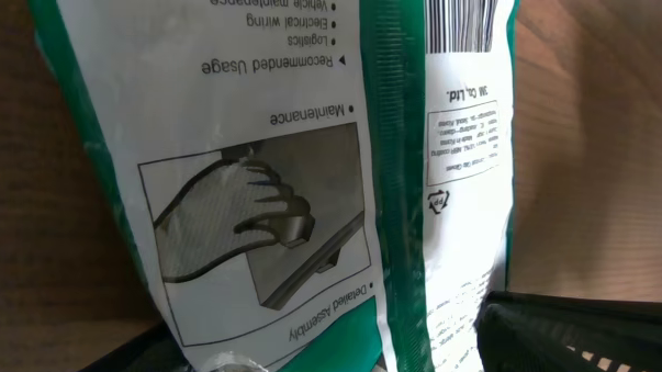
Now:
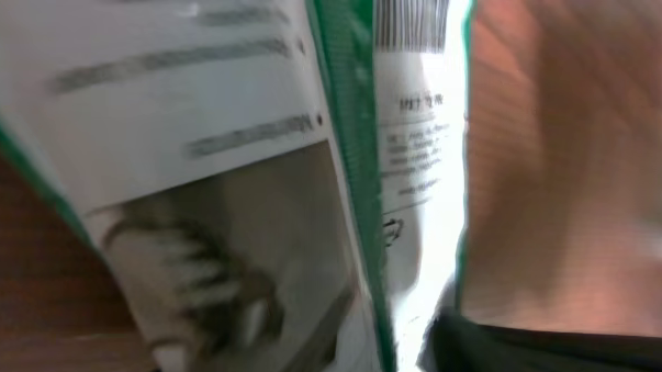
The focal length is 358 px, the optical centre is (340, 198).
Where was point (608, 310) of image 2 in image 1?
[651, 300]
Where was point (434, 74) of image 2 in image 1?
[487, 70]
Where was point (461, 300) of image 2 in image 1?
[509, 279]
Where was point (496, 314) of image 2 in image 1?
[539, 293]
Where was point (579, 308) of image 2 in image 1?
[620, 295]
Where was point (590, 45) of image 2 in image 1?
[628, 41]
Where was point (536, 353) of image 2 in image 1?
[582, 311]
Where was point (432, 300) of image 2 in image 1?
[483, 270]
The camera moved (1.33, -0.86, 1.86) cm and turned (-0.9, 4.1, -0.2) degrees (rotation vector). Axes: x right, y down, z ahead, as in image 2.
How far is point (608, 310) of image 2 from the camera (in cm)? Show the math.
Same point in image 1: (651, 300)
Lens distortion: small
Without the rotation = (651, 300) rotated by (0.9, -4.1, 0.2) degrees = (607, 289)
Parallax in y = 289 − 310 = -21 px
Pixels from centre = 289 − 198 = 91 px
Depth = (focal length × move down − pixels from centre × move ahead) ÷ parallax = (358 × (-0.86) − 91 × 1.86) ÷ (-21) = (-307.88 − 169.26) ÷ (-21) = -477.14 ÷ (-21) = 22.7 cm
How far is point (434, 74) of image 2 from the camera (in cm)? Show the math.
Same point in image 1: (487, 70)
Lens distortion: small
Without the rotation = (487, 70) rotated by (0.9, -4.1, 0.2) degrees = (459, 68)
Parallax in x = 459 − 434 = 25 px
Pixels from centre = 459 − 340 = 119 px
Depth = (focal length × move right − pixels from centre × move ahead) ÷ parallax = (358 × 1.33 − 119 × 1.86) ÷ 25 = (476.14 − 221.34) ÷ 25 = 254.8 ÷ 25 = 10.2 cm
